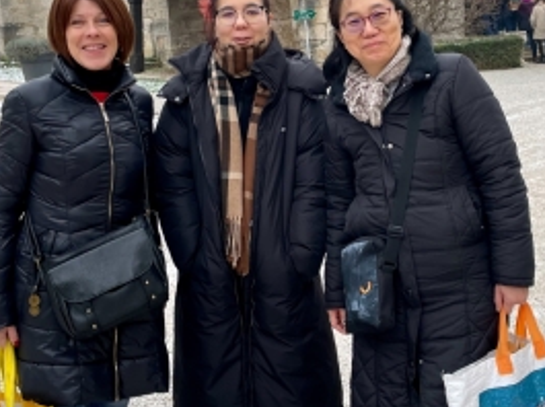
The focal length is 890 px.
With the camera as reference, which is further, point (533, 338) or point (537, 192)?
point (537, 192)

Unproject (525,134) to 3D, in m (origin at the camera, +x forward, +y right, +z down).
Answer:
(9.64, 2.78, -0.75)

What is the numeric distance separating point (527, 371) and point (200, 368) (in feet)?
3.26

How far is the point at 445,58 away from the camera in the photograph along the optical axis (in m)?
2.55

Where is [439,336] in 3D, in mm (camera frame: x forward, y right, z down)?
(2492, 462, 365)

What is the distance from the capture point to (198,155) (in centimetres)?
274

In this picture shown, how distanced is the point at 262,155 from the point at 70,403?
0.91m

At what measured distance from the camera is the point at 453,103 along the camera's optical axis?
243cm

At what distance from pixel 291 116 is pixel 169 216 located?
0.49m

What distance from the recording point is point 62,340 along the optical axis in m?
2.63

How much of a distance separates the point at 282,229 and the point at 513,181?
708mm

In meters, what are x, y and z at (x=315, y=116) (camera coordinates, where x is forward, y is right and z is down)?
(2.73, 0.13, -0.27)

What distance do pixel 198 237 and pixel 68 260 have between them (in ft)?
1.35

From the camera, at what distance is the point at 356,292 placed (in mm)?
2515

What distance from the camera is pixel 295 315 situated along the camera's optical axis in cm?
278

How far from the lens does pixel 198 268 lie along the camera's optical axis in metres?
2.78

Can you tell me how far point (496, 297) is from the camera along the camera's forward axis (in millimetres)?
2477

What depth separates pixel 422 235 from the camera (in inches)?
96.7

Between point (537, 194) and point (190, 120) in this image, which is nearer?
point (190, 120)

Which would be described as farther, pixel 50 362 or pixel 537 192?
pixel 537 192

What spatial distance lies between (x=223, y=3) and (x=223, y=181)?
55cm
